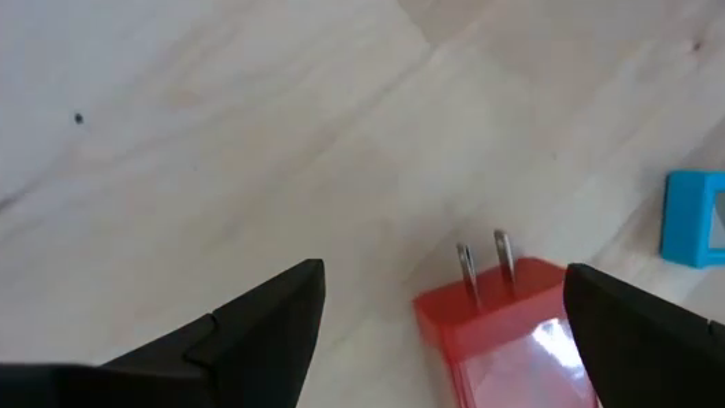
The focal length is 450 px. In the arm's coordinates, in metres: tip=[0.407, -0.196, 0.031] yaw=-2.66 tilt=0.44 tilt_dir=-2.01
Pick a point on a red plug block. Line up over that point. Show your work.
Red plug block: pixel (517, 399)
Spot straight below the gripper: (398, 255)
Offset right in the picture ≈ 0.027 m
Offset up in the picture ≈ -0.039 m
Picture right, in the arm's axes = (cos(yaw), sin(yaw)) = (cos(-2.66), sin(-2.66)) = (-0.886, -0.463)
Picture up, in the arm's axes = (-sin(yaw), cos(yaw)) = (0.463, -0.886)
Move = offset right · picture right + offset up · picture up = 0.027 · (-0.886, -0.463) + (-0.039) · (0.463, -0.886) = (-0.042, 0.022) m
Goal = tip + move = (0.407, -0.196) + (-0.042, 0.022) = (0.365, -0.174) m
Length of the move = √((-0.042)² + 0.022²) = 0.047 m
Lined up already (within 0.02 m)? 0.047 ≥ 0.02, so no
